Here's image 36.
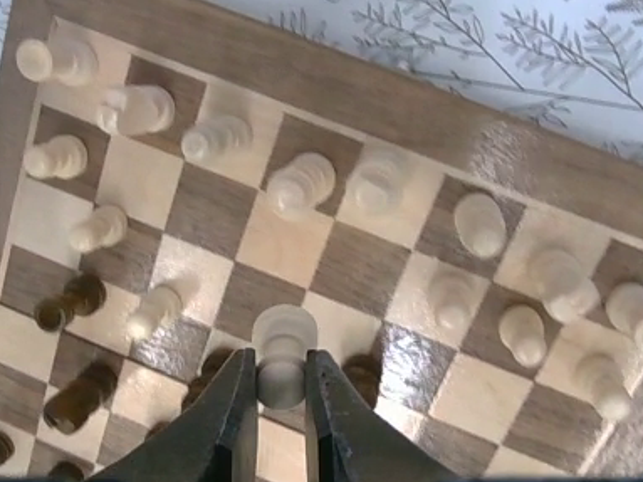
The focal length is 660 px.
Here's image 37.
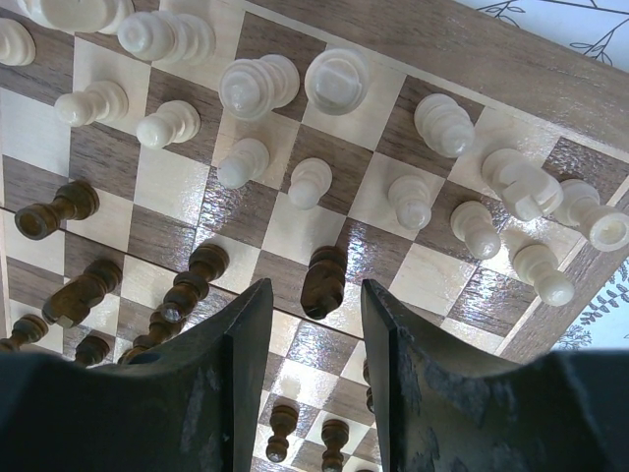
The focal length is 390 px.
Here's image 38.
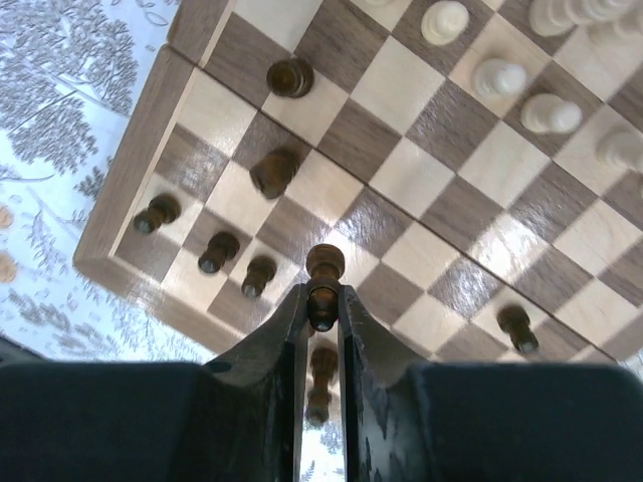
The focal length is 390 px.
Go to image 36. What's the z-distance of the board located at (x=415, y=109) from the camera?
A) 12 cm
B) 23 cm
B) 23 cm
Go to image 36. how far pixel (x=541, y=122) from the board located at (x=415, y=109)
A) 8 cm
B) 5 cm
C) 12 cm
B) 5 cm
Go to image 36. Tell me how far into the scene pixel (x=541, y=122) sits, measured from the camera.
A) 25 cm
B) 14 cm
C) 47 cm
A) 25 cm
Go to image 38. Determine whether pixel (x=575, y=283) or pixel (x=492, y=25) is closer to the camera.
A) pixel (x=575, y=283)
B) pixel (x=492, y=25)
B) pixel (x=492, y=25)
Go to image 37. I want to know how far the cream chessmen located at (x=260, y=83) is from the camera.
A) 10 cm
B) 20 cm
A) 10 cm
